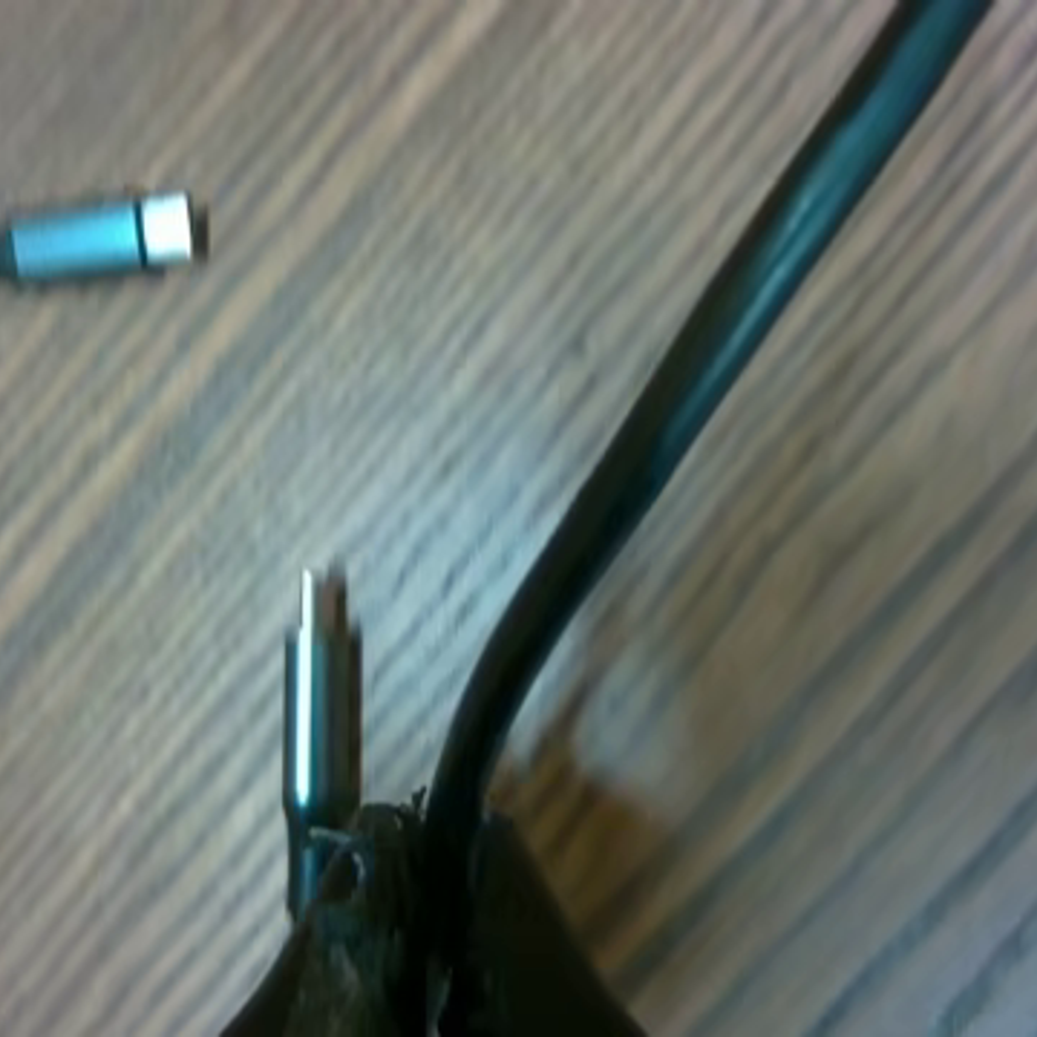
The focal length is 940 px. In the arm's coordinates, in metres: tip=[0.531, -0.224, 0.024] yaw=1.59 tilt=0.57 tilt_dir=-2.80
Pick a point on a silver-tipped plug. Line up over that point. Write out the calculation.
Silver-tipped plug: at (324, 704)
Going straight down, the gripper lands at: (497, 806)
Offset right in the image: about -0.023 m
Offset up in the image: about 0.012 m
Image right, in the arm's axes = (cos(yaw), sin(yaw)) = (cos(1.59), sin(1.59)) = (-0.019, 1.000)
Image up, in the arm's axes = (-sin(yaw), cos(yaw)) = (-1.000, -0.019)
Move = offset right * image right + offset up * image up = -0.023 * (-0.019, 1.000) + 0.012 * (-1.000, -0.019) = (-0.012, -0.023) m
New position = tip + move = (0.531, -0.224) + (-0.012, -0.023) = (0.519, -0.247) m
Length of the move = sqrt((-0.012)^2 + (-0.023)^2) = 0.026 m
Lined up to begin with (within 0.02 m)? 0.026 >= 0.02, so no
